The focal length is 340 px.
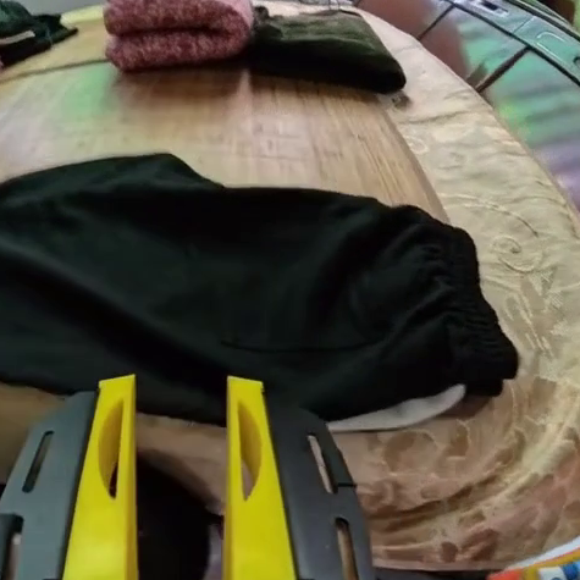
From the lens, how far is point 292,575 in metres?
0.05

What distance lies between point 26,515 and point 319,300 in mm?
314

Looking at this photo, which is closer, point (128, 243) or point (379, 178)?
point (128, 243)

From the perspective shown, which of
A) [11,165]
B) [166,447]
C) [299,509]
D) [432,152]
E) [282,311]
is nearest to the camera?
[299,509]

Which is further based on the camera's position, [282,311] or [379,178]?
[379,178]

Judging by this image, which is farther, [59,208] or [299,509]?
[59,208]

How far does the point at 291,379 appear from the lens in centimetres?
29.2

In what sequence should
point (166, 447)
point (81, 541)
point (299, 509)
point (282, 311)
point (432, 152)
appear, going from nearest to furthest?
1. point (81, 541)
2. point (299, 509)
3. point (166, 447)
4. point (282, 311)
5. point (432, 152)

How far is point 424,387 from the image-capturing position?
0.31 m

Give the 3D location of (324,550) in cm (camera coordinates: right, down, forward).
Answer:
(1.1, 5.2, 5.9)

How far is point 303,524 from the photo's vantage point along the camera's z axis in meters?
0.06

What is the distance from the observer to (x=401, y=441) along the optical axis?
293 millimetres

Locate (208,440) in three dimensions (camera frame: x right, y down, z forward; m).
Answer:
(-0.064, 0.121, 0.255)

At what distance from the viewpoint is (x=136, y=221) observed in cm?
37.1

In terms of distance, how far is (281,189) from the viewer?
1.368ft

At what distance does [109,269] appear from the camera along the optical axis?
32.7cm

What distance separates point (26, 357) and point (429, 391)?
1.244 ft

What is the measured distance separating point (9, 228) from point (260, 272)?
1.042ft

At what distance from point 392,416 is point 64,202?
437 mm

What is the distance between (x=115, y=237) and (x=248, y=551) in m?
0.37

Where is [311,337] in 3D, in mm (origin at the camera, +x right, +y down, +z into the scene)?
(21, 43, 321)

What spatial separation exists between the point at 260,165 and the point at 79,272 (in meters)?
0.30

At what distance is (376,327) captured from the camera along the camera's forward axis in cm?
33.7
